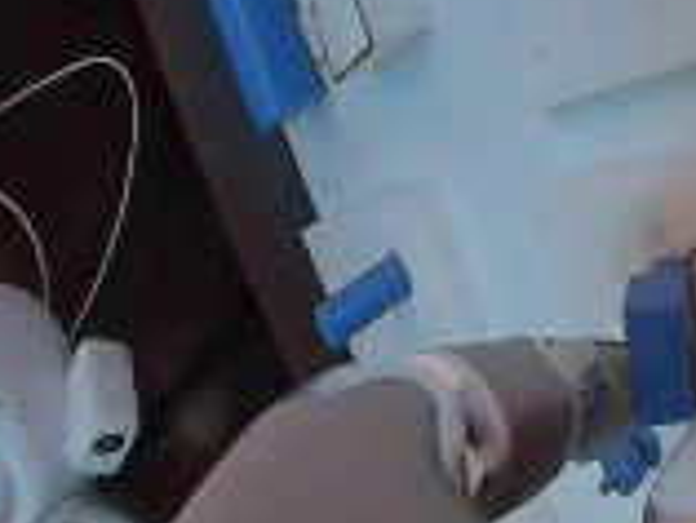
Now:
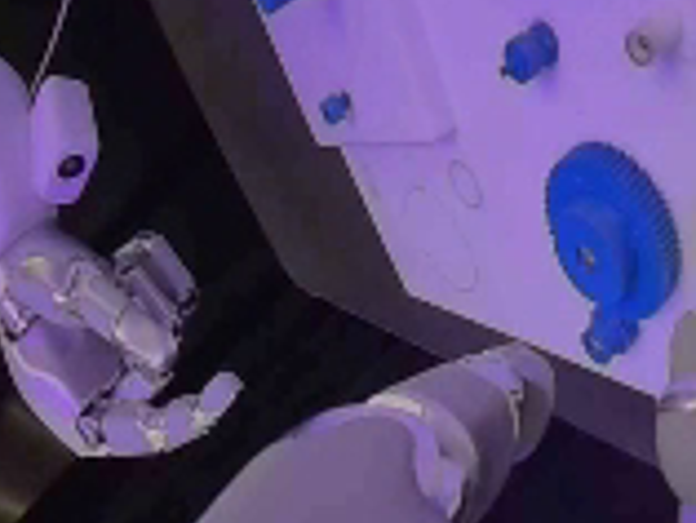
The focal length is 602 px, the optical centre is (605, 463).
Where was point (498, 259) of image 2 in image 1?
out of view
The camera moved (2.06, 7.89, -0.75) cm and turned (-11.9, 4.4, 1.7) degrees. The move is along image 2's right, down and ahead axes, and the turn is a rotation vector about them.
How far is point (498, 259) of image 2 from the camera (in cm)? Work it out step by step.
Same point in image 1: out of view, so can't triangulate
Depth ≈ 31.3 cm
